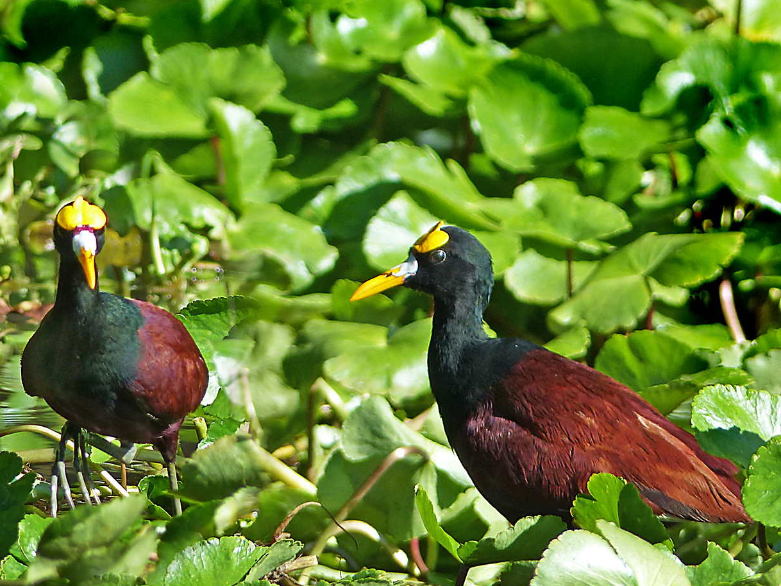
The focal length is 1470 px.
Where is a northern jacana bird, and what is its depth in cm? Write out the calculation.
Location: (545, 404)
Opposite edges: (377, 276), (749, 521)
Size in the image = sqrt((749 - 377)^2 + (521 - 276)^2) = 445 px
True size ≈ 17.8 cm
Distance = focal length * true size / size in the image = 1470 * 17.8 / 445 = 58.8 cm
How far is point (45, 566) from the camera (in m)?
0.495
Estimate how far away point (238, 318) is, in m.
0.665
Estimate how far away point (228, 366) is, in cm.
65.5
